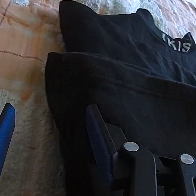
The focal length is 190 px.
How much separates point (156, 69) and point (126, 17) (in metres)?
0.09

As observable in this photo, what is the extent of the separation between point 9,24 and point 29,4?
0.04m

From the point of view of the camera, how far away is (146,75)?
0.564 ft

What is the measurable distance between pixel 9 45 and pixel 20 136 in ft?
0.26

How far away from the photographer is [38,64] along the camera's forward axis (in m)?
0.16

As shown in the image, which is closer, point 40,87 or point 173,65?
point 40,87

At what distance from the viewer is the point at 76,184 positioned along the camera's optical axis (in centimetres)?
12.2

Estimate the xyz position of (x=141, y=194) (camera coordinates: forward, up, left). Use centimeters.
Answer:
(6.1, -3.4, -1.7)

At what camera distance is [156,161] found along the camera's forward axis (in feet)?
0.28

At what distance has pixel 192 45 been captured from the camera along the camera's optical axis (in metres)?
0.33

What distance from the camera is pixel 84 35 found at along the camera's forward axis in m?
0.17

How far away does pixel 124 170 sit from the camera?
0.08 metres

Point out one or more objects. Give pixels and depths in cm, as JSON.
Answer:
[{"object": "lettered collar", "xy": [177, 44], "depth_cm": 29.8}]

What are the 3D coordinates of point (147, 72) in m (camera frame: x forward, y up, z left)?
(0.187, 0.024, -0.049)

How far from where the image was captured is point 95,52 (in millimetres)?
165

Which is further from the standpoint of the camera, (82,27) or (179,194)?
(82,27)

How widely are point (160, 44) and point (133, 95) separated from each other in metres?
0.15

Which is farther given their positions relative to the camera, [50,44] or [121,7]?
[121,7]
